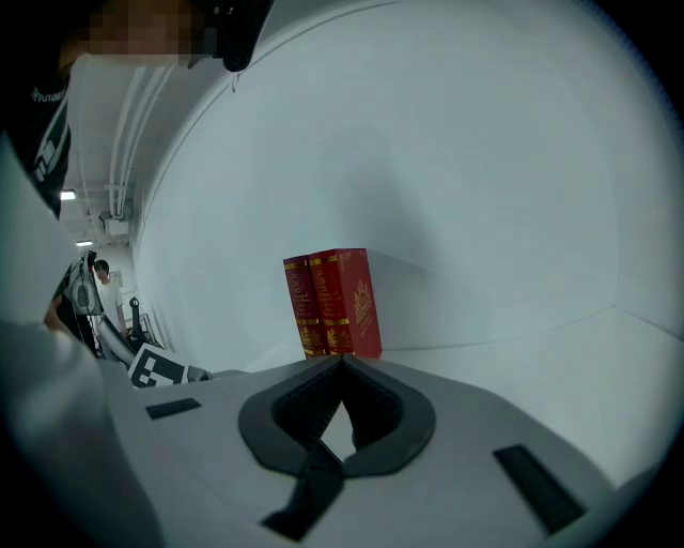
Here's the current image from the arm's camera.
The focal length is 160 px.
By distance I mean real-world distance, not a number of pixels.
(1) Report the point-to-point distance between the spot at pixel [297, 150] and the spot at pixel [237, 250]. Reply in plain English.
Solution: Looks like 40.8 cm.
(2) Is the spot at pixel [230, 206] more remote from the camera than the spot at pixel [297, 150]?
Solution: Yes
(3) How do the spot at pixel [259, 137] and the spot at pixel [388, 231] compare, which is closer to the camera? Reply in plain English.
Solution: The spot at pixel [388, 231] is nearer.
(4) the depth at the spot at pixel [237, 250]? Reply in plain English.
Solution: Somewhere near 54.5 cm.
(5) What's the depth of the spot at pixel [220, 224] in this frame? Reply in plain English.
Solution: It's roughly 56.8 cm from the lens.
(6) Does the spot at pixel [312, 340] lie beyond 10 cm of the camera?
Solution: Yes
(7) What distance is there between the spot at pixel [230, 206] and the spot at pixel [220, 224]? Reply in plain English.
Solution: That's roughly 9.8 cm.
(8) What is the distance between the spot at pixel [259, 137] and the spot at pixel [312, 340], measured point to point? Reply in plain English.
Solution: roughly 67.7 cm
